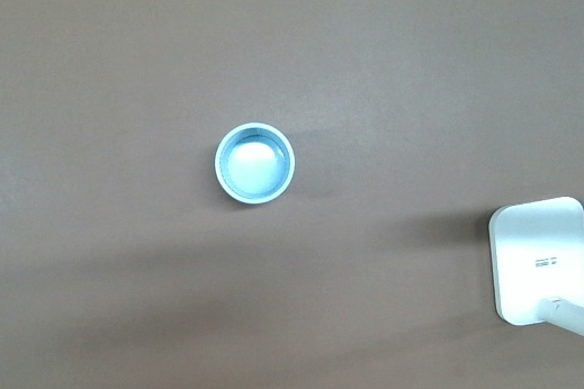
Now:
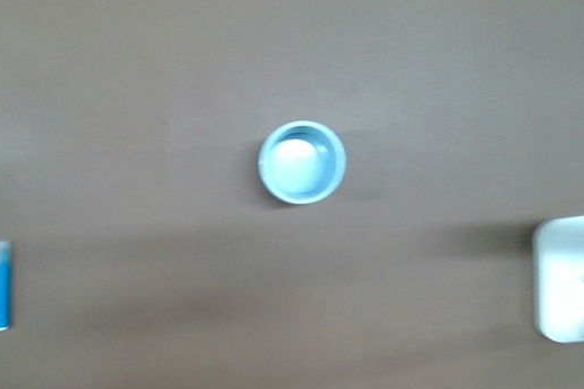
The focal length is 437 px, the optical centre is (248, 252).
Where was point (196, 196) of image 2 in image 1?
[158, 201]
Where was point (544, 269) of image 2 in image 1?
[500, 255]
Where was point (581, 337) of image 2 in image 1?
[537, 319]
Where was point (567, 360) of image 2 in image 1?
[528, 342]
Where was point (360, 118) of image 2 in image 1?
[314, 118]
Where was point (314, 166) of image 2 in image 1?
[273, 167]
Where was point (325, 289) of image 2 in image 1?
[291, 286]
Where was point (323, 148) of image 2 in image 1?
[278, 149]
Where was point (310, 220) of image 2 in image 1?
[271, 220]
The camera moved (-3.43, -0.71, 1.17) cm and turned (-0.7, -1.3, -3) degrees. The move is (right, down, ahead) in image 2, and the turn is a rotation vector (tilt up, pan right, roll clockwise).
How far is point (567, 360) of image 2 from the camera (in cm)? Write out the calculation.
Same point in image 1: (528, 342)
Lens distortion: small
Corrected for the turn = (528, 342) rotated by (0.7, 1.3, 3) degrees = (536, 353)
Parallax in x = 536 - 567 = -31 px
Pixels from centre = 536 - 248 = 288 px
Depth = (focal length * move right - pixels from centre * move ahead) / parallax = (437 * (-3.43) - 288 * 1.17) / (-31) = (-1498.91 - 336.96) / (-31) = -1835.87 / (-31) = 59.2 cm
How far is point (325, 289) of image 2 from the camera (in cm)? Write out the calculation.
Same point in image 1: (291, 286)
Lens distortion: small
Corrected for the turn = (291, 286) rotated by (0.7, 1.3, 3) degrees = (299, 283)
Parallax in x = 299 - 325 = -26 px
Pixels from centre = 299 - 248 = 51 px
Depth = (focal length * move right - pixels from centre * move ahead) / parallax = (437 * (-3.43) - 51 * 1.17) / (-26) = (-1498.91 - 59.67) / (-26) = -1558.58 / (-26) = 59.9 cm
